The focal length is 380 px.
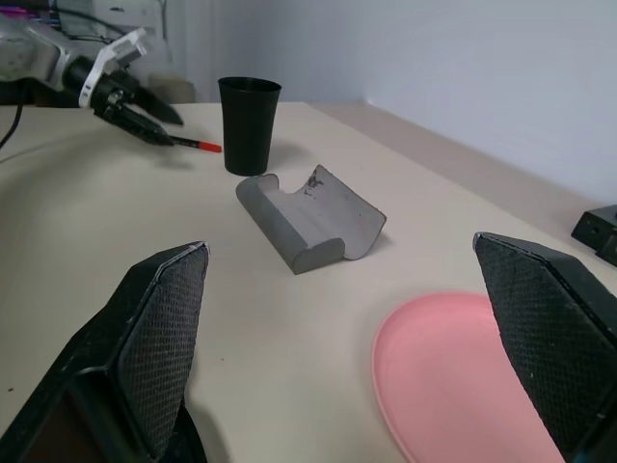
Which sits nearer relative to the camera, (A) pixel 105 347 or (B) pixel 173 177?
(A) pixel 105 347

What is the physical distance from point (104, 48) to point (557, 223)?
0.645 metres

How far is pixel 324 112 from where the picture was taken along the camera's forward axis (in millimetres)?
848

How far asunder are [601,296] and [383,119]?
84.9cm

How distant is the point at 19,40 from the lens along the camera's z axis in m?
0.411

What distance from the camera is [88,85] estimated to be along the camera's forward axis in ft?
1.495

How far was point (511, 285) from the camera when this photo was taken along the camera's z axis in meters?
0.084

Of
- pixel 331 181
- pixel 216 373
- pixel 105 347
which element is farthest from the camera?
pixel 331 181

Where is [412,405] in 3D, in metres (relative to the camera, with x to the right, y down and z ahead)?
(0.075, 0.120, 0.259)

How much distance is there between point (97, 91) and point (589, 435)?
0.540 m

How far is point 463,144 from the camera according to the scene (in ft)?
2.570

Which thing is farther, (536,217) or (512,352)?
(536,217)

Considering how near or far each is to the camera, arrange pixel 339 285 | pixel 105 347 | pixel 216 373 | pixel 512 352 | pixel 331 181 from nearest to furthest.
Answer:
pixel 105 347 → pixel 512 352 → pixel 216 373 → pixel 339 285 → pixel 331 181

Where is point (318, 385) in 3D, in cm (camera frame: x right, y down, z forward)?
(1.1, 11.0, 27.0)

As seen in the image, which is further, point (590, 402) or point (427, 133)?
point (427, 133)

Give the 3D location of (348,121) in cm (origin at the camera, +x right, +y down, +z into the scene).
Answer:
(9.8, -23.8, 82.3)

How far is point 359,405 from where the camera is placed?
10.21 inches

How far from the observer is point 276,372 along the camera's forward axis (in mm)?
276

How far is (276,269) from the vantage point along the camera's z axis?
37.5cm

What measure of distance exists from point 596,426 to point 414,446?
0.666ft

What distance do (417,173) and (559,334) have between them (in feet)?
1.903

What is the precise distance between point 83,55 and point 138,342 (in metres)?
0.528

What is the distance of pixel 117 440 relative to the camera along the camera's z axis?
2.39 inches
